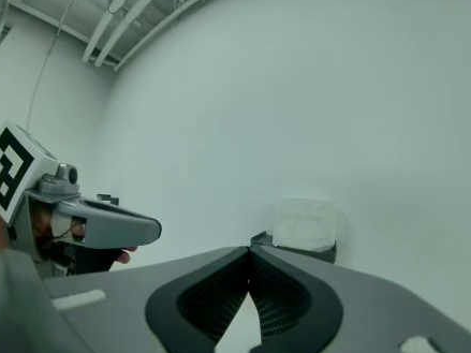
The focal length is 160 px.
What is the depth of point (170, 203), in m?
0.58
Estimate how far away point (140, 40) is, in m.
1.38
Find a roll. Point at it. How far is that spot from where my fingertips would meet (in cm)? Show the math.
Where the fingertips would meet: at (239, 243), depth: about 10.7 cm
Roll: at (305, 222), depth: about 27.5 cm
Ahead = object depth - fingertip depth = 27.5 - 10.7 = 16.8 cm
Right of the fingertips: about 10.6 cm
Down from the fingertips: about 4.7 cm
Distance = sqrt(ahead^2 + right^2 + down^2) = sqrt(16.8^2 + 10.6^2 + 4.7^2) = 20.4 cm
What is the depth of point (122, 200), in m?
0.81
